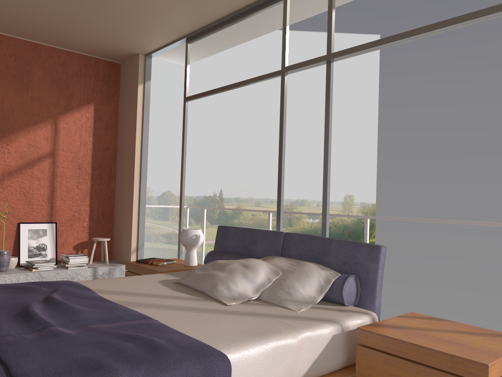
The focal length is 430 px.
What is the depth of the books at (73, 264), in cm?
556.5
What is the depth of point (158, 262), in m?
4.168
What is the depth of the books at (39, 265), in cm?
533.6
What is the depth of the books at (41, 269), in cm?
532.9
